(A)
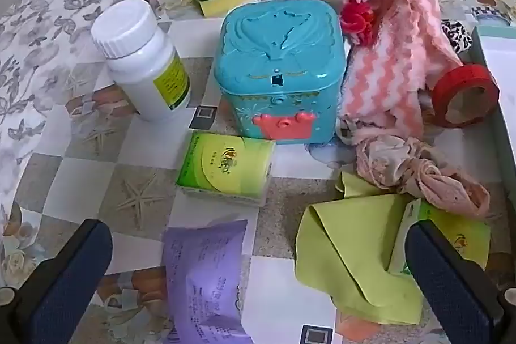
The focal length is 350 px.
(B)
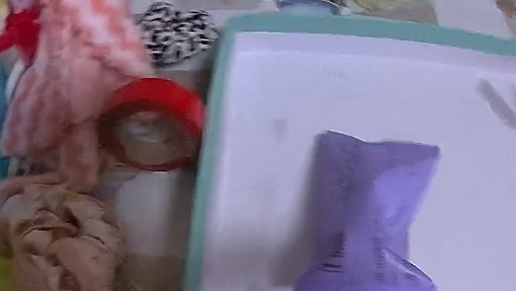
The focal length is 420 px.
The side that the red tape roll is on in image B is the left.
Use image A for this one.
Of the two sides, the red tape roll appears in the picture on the right.
